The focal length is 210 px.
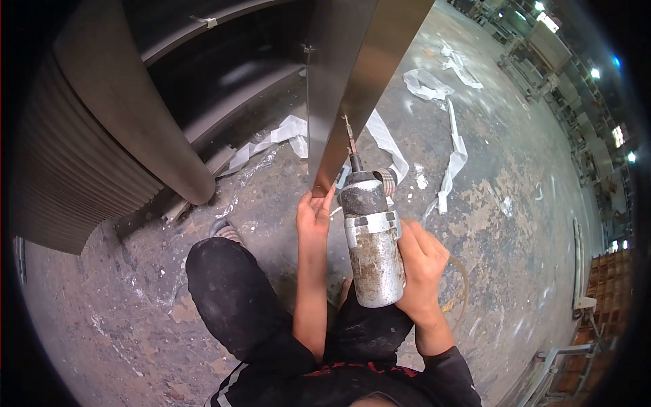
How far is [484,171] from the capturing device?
102.2cm

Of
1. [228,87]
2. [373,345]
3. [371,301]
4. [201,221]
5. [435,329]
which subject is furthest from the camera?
[201,221]

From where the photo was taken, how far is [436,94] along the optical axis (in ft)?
3.444

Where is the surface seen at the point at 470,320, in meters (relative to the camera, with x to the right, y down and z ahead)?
(0.682, 0.564, 0.732)

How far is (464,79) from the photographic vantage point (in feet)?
4.325

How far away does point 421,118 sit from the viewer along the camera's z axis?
99.5cm

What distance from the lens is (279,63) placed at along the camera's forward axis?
23.71 inches

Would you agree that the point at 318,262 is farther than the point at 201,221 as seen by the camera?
No

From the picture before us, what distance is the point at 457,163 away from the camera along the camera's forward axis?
3.128 ft

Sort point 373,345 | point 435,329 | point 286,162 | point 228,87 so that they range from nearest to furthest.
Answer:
1. point 435,329
2. point 373,345
3. point 228,87
4. point 286,162

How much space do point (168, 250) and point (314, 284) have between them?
610mm

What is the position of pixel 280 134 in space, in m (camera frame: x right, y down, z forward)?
(-0.190, -0.269, 0.742)

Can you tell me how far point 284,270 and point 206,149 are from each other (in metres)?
0.565

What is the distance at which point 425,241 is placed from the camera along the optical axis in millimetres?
203

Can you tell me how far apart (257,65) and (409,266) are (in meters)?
0.761

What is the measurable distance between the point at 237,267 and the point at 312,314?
0.182m

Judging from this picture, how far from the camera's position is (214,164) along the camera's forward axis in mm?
622

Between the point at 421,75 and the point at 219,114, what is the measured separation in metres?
1.146

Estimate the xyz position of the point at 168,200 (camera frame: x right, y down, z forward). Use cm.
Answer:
(-61.1, -1.8, 61.3)

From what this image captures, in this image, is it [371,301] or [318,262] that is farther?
[318,262]

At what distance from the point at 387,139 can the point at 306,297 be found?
0.762 metres

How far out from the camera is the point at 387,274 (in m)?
0.172
